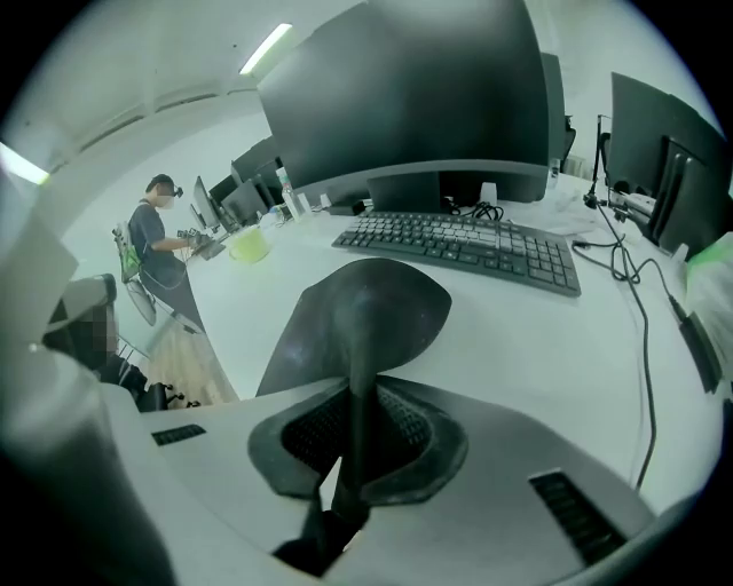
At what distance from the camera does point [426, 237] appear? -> 27.3 centimetres
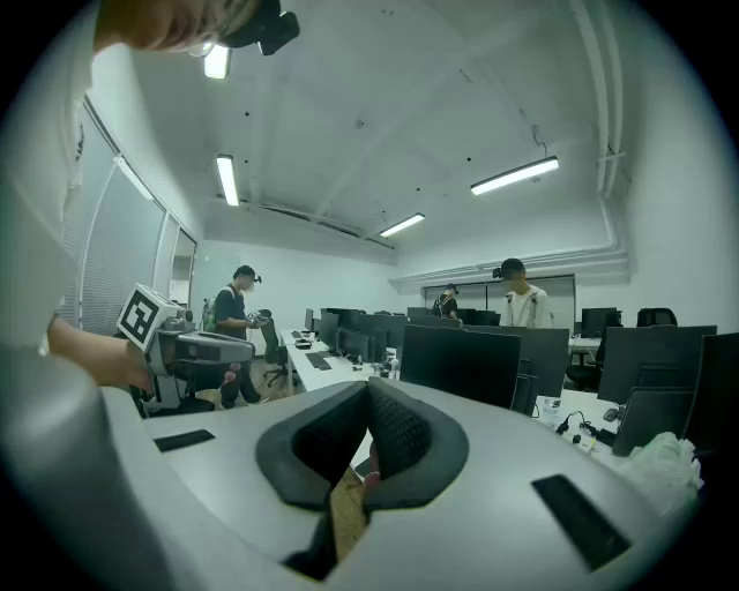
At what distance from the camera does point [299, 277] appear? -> 363.2 centimetres
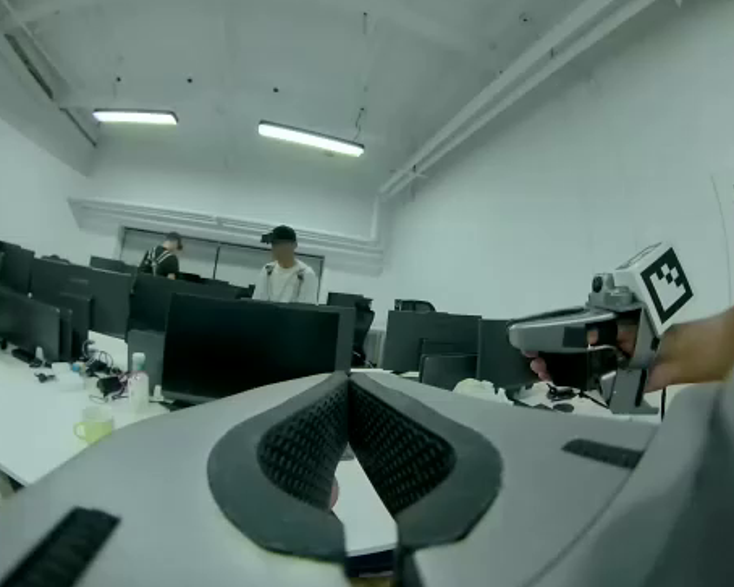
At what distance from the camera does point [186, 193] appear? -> 282.3 centimetres
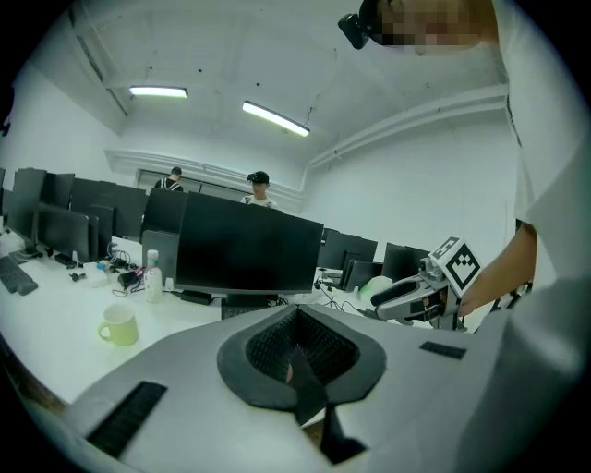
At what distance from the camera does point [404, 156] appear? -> 160.8 centimetres
